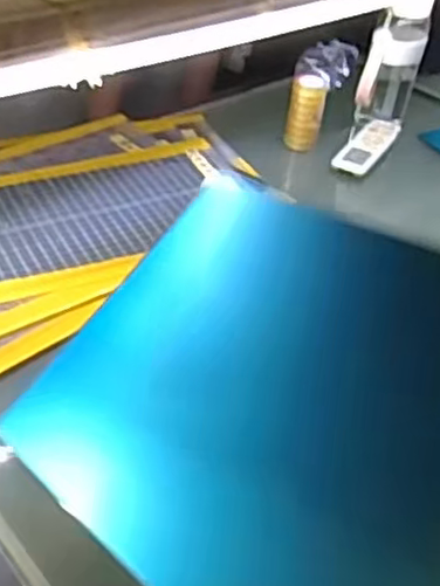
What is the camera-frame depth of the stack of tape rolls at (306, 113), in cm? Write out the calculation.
Edges: (312, 74), (299, 152)
Physical size parallel to the image plane ≈ 12.9 cm
Size in the image = sqrt((312 - 299)^2 + (152 - 74)^2) = 79 px
Focal length ≈ 740 px
Distance = focal length * physical size / size in the image = 740 * 12.9 / 79 = 120.8 cm
